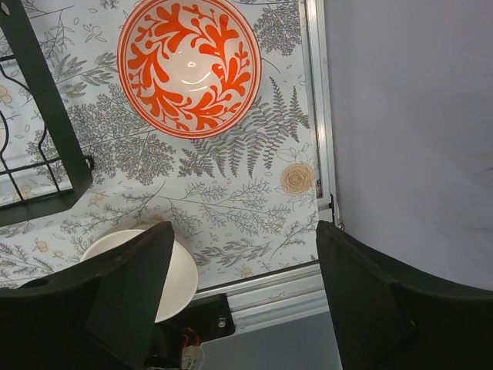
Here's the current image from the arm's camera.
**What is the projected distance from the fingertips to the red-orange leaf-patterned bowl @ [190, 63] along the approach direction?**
About 7.4 inches

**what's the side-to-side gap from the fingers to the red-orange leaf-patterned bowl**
2.1 inches left

